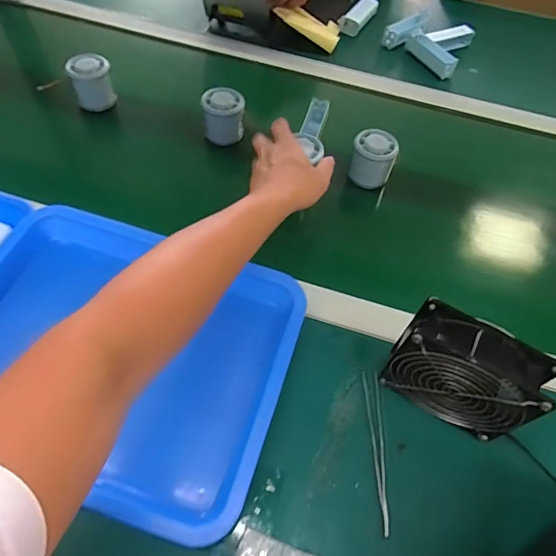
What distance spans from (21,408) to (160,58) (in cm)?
79.1

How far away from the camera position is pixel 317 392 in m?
0.446

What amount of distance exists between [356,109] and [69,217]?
2.139 feet

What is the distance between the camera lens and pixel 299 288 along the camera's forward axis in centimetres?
47.0

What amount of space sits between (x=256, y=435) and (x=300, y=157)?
0.929 feet

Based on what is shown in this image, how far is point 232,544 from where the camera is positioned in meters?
0.366

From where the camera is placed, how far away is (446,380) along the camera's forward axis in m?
0.382

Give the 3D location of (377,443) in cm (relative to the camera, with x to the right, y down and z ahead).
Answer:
(9.3, 15.6, 41.5)

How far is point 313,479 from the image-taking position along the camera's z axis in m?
0.403

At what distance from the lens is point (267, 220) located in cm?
40.7

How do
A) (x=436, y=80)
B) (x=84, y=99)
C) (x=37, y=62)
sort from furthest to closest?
(x=37, y=62) → (x=436, y=80) → (x=84, y=99)

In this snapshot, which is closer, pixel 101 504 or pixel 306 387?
pixel 101 504

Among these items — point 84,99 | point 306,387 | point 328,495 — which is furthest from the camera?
point 84,99

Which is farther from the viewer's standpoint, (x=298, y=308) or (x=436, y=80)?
(x=436, y=80)

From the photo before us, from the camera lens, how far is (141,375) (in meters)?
0.294

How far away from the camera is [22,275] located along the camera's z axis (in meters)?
0.486

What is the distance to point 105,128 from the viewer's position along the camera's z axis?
71.6cm

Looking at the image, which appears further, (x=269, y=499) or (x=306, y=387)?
(x=306, y=387)

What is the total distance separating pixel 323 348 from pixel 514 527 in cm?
23.1

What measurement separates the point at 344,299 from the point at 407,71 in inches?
19.85

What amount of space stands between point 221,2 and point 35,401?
0.762 m

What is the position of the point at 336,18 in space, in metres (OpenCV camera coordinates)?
(0.112, -0.500, 0.849)

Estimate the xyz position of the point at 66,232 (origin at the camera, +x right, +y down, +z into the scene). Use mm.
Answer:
(-251, -53, 522)
